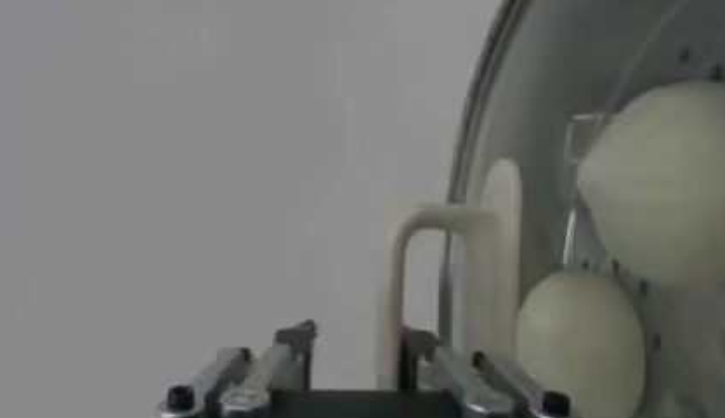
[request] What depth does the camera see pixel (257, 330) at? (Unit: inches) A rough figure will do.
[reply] Around 19 inches.
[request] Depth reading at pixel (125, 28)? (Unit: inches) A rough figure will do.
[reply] Its depth is about 18 inches.
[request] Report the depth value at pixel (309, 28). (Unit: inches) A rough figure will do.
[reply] It's about 19 inches away.
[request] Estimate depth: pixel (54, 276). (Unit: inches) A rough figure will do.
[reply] Roughly 18 inches from the viewpoint.
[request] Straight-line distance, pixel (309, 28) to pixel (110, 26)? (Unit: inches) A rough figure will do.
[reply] I'd say 7 inches.
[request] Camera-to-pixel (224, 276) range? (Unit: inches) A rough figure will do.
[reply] Depth: 19 inches.
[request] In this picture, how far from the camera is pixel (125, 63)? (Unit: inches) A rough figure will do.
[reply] Looks like 18 inches.
